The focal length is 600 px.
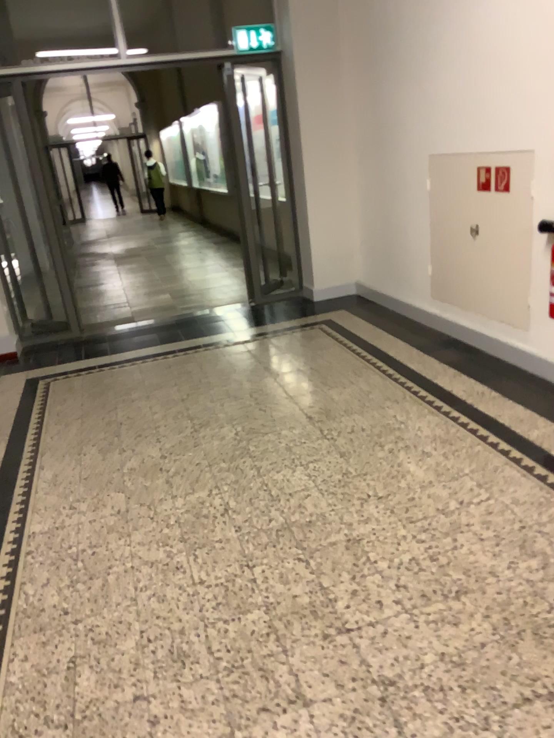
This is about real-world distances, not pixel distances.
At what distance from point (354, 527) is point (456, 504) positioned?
414 millimetres

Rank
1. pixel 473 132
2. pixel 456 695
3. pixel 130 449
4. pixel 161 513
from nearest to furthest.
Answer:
1. pixel 456 695
2. pixel 161 513
3. pixel 130 449
4. pixel 473 132

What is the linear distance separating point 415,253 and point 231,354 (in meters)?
1.58

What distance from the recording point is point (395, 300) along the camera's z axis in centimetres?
498

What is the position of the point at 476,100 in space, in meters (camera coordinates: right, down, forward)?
(1.17, -1.52, 3.52)

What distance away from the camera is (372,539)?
2223 millimetres

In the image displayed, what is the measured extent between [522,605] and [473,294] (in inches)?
97.1

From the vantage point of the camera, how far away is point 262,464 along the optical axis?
112 inches

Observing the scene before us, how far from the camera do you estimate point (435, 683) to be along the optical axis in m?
1.62

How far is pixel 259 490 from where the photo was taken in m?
2.63

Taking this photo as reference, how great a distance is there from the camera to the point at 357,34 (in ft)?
15.9

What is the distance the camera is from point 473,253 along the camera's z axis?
383 centimetres

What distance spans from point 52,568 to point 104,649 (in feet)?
1.74

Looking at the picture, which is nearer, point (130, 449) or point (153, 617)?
point (153, 617)

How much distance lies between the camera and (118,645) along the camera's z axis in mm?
1877

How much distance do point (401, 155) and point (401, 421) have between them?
229 centimetres

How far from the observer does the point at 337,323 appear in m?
4.96

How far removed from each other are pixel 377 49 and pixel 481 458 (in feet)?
11.1

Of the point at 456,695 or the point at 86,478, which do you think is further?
the point at 86,478

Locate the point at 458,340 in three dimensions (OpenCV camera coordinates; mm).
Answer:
(1259, -143, 4156)

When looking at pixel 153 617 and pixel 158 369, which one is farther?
pixel 158 369

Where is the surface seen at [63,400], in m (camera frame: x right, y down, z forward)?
(-1.38, 0.26, 3.93)

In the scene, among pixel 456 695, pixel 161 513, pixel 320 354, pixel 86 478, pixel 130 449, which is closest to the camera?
pixel 456 695
